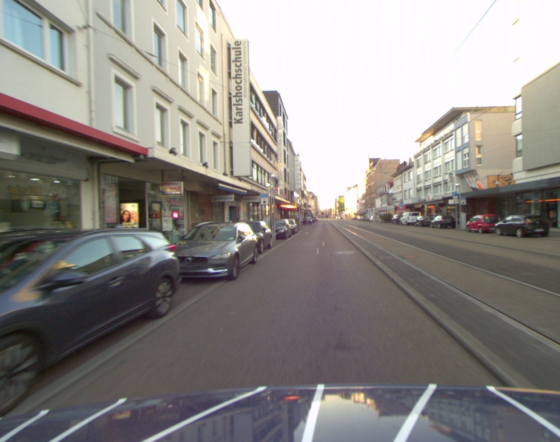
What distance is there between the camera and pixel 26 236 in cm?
1054

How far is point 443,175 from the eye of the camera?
4293cm

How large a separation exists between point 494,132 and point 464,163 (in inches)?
170

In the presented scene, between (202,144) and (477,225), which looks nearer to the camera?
(202,144)

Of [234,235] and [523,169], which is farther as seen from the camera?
[523,169]

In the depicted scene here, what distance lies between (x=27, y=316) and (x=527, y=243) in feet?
66.6

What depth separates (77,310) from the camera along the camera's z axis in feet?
12.3

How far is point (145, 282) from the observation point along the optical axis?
488 centimetres

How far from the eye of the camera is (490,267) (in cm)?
852

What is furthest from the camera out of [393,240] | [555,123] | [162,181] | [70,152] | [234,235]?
[555,123]

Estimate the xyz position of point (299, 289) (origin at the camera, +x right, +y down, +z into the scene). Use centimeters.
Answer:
(49, 158, 761)

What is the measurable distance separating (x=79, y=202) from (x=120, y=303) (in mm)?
6671

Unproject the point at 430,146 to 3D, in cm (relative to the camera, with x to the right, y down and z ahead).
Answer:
(2317, -1135, 4771)

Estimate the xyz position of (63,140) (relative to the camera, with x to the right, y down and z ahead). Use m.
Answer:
(-4.51, -1.72, 7.68)

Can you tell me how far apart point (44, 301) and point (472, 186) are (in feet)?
140

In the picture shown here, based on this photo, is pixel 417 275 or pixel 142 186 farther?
pixel 142 186

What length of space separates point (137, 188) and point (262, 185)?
70.5 feet

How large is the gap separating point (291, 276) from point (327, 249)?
732 cm

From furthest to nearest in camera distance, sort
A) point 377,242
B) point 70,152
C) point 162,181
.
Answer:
point 377,242
point 162,181
point 70,152

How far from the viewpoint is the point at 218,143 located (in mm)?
22102

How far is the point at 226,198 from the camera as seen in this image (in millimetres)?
19510

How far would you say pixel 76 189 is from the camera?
32.7ft

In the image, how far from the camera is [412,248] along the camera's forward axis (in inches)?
562
